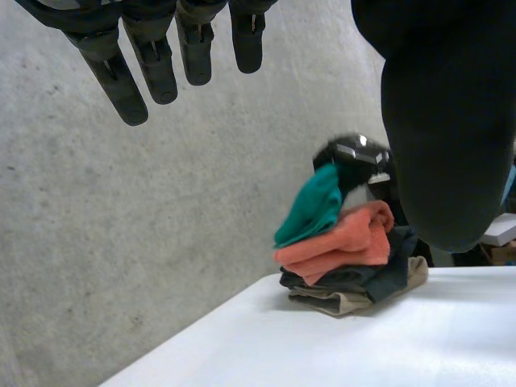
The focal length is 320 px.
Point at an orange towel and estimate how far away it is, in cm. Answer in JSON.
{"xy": [357, 241], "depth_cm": 54.3}
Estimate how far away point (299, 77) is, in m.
1.380
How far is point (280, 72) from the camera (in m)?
1.271
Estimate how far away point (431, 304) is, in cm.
54.6
